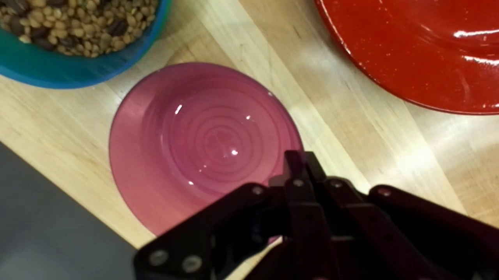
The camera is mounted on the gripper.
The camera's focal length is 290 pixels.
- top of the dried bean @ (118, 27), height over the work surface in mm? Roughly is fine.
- 18mm.
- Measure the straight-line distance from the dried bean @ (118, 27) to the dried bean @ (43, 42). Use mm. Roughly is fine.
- 41mm.
